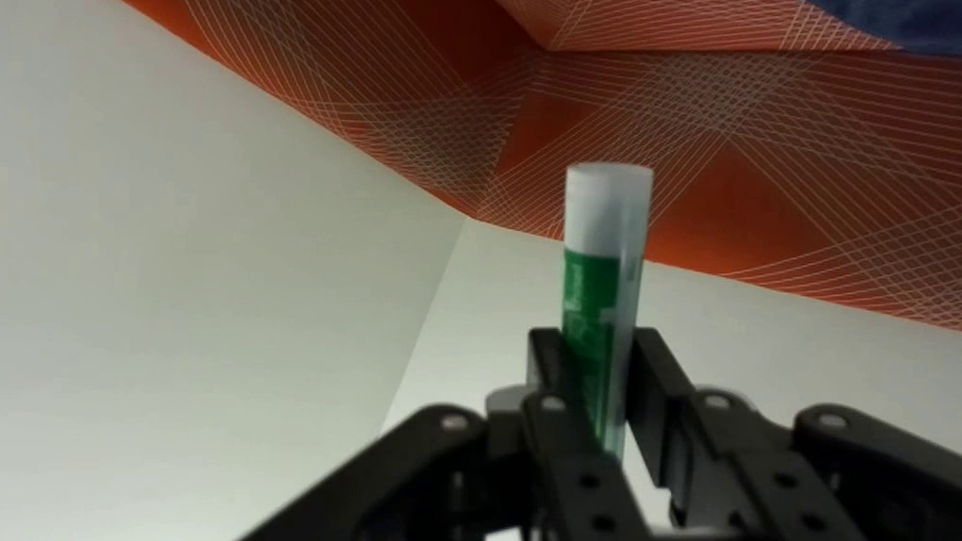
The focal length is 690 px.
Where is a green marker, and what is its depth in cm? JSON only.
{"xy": [595, 295], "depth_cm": 15.0}
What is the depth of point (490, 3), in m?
1.208
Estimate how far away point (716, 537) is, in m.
0.095
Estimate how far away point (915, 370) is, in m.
1.053
